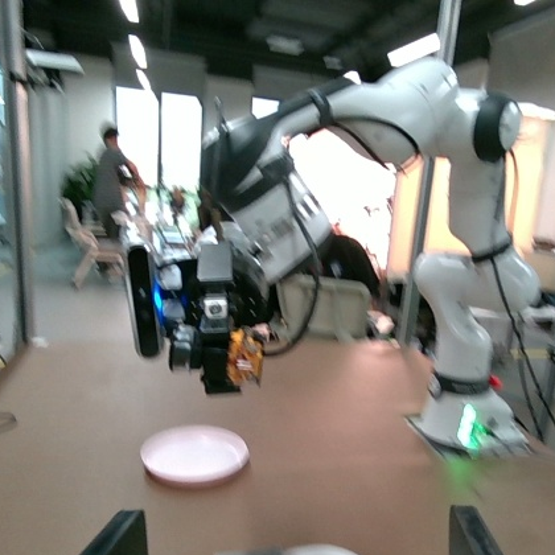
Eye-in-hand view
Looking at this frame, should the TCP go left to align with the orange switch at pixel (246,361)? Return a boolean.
true
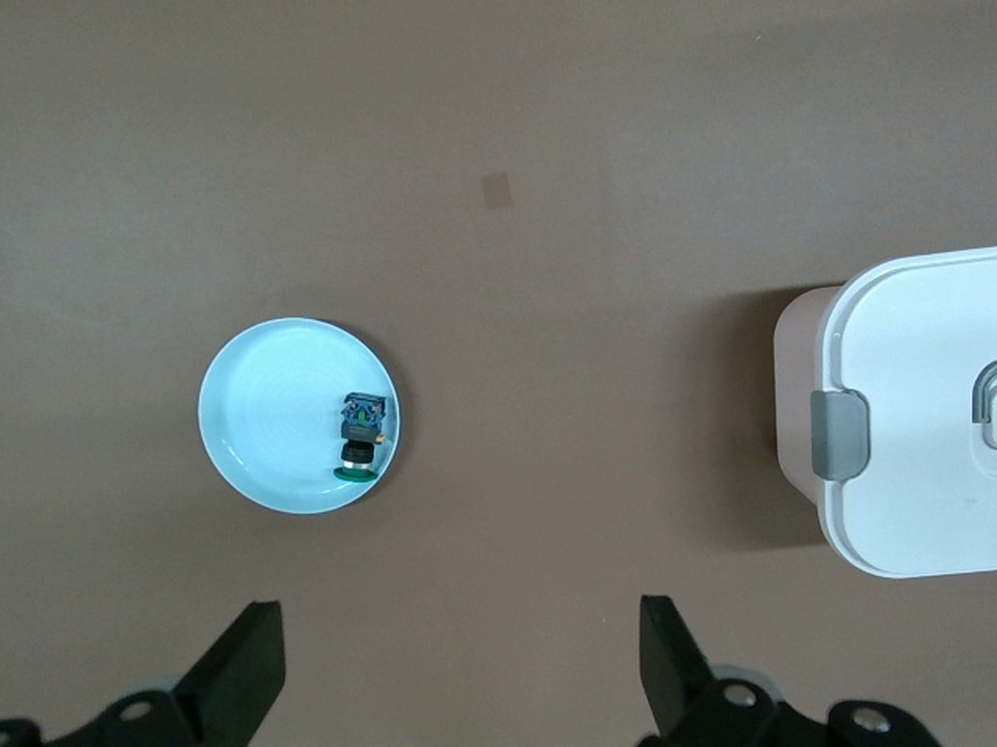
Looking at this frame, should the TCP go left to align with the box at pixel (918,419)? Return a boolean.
false
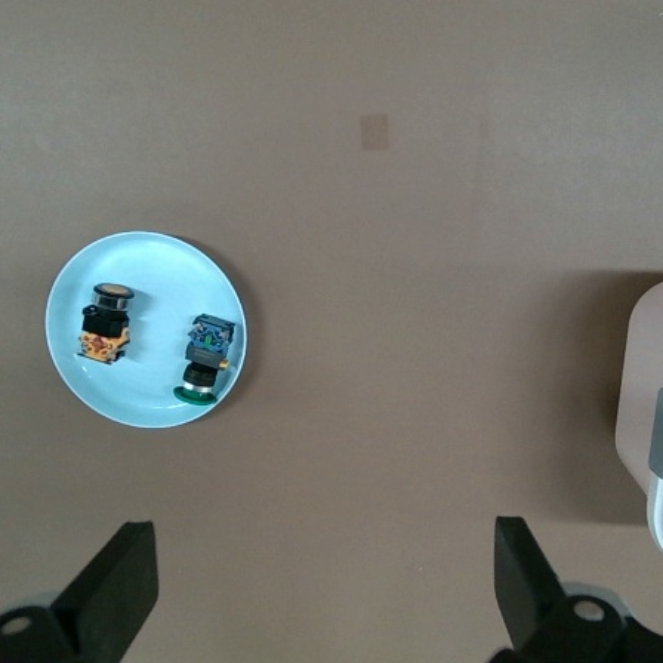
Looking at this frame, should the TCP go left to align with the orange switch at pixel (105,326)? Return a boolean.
true
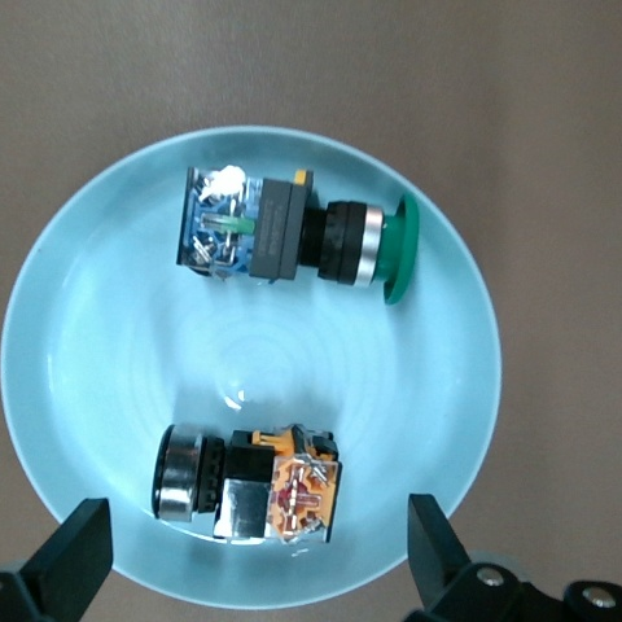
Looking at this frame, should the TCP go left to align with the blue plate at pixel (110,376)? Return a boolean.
true
